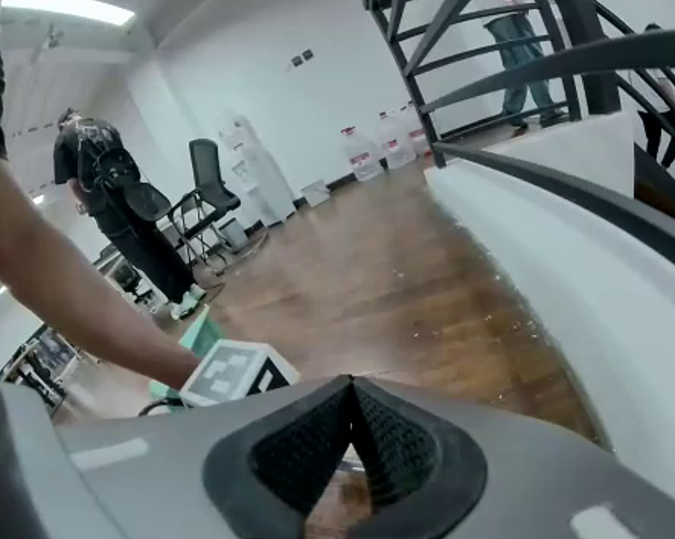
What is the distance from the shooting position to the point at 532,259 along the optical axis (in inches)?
12.56

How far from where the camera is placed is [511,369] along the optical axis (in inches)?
11.07

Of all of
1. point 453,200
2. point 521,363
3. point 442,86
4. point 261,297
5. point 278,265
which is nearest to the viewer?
point 521,363

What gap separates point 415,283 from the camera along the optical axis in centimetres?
55.0

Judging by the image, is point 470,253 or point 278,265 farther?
point 278,265

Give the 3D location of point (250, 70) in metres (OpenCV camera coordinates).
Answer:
(-0.802, -1.752, 1.627)

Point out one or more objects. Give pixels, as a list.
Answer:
- chair [209, 203]

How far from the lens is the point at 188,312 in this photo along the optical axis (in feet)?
4.17

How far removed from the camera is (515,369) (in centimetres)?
27.7

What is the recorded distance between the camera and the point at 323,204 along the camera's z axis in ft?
6.01

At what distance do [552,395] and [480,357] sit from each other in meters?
0.12

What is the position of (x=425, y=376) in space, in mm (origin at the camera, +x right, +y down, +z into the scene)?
(146, 181, 349)

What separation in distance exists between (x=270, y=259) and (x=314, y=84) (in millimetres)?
1568

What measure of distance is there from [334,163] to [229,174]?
3.285 feet

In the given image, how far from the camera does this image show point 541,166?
0.907 feet

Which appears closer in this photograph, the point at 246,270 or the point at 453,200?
the point at 453,200

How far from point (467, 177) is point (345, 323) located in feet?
2.03

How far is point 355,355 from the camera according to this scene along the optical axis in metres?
0.46
